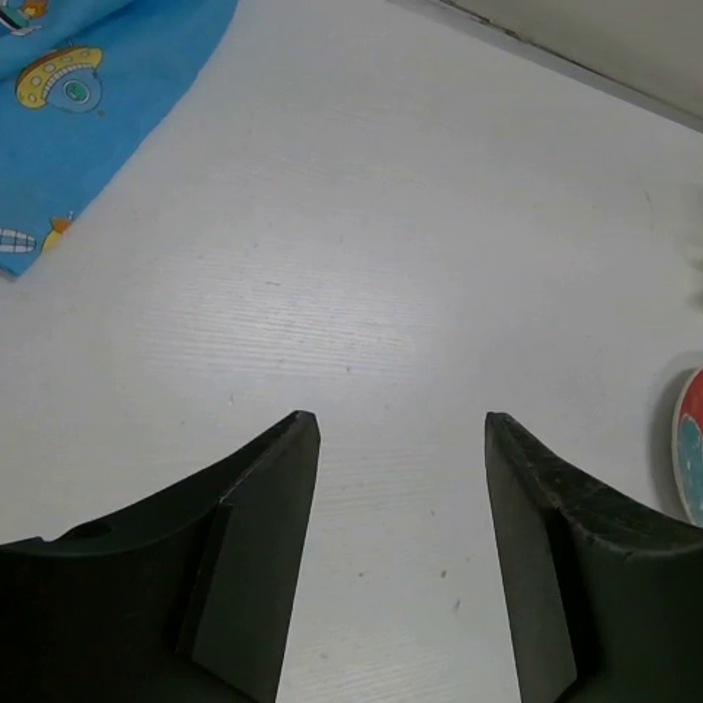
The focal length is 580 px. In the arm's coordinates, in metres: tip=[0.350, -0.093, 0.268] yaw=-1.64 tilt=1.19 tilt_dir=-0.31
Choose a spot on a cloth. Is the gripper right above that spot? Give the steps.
Cloth: pixel (59, 84)
Going straight down, the gripper lands at: (206, 465)
Gap right in the picture ≈ -0.108 m
Gap up in the picture ≈ 0.228 m
Picture right, in the arm's axes = (cos(yaw), sin(yaw)) = (cos(-1.64), sin(-1.64)) = (-0.069, -0.998)
Picture up, in the arm's axes = (-sin(yaw), cos(yaw)) = (0.998, -0.069)
Move = gap right × picture right + gap up × picture up = -0.108 × (-0.069, -0.998) + 0.228 × (0.998, -0.069) = (0.235, 0.092) m
New position = tip + move = (0.350, -0.093) + (0.235, 0.092) = (0.585, -0.001) m
Length of the move = √(0.235² + 0.092²) = 0.252 m
Lined up (within 0.02 m)? 0.252 ≥ 0.02, so no
